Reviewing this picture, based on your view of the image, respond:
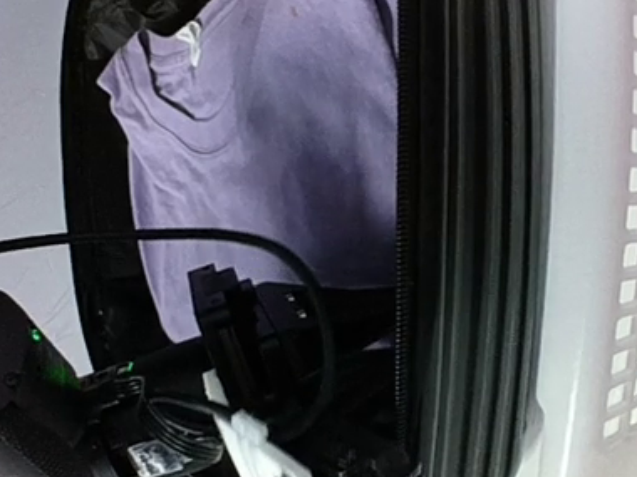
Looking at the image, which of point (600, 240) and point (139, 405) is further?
point (139, 405)

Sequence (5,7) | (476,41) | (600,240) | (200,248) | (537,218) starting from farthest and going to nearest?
(5,7) > (200,248) > (537,218) > (476,41) > (600,240)

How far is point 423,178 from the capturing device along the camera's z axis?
17.3 cm

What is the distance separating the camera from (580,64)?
13.0 cm

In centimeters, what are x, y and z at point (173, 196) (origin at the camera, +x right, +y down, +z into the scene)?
(-10.5, -3.0, 40.8)

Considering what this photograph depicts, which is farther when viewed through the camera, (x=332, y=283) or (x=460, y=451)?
(x=332, y=283)

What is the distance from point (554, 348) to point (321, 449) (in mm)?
76

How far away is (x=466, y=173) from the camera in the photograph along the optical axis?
192 mm

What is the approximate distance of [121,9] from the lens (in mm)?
450

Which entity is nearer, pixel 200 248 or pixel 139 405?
pixel 139 405

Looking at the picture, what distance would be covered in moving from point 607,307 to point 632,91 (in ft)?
0.189

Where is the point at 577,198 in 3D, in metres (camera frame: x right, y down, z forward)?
(0.065, -0.010, 0.136)

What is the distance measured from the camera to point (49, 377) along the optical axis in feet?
0.593

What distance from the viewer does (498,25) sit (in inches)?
7.82

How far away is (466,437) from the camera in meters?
0.209

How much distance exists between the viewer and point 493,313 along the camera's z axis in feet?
0.697

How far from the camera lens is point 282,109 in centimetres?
26.4

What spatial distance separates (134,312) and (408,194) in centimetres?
41.0

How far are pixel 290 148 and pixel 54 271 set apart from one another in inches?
18.96

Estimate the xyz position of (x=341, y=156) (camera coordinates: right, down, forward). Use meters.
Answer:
(0.010, -0.037, 0.255)

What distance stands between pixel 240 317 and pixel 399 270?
0.214 feet

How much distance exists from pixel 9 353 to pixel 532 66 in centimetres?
22.5

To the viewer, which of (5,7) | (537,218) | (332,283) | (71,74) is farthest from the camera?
(5,7)
